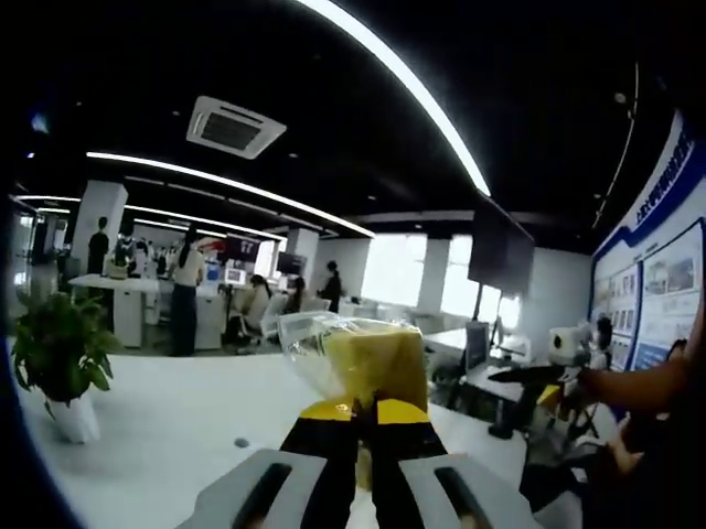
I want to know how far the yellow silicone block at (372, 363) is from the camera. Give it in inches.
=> Maybe 4.1 in.
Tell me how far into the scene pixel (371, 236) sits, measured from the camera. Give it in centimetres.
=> Maybe 562.3 cm.
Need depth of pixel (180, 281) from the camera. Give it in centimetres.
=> 197.3 cm or so.
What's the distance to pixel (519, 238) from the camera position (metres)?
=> It's about 0.906 m away.
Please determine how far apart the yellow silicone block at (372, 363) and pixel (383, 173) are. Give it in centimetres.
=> Around 329.0 cm, point to point.
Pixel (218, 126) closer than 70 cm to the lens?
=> nope
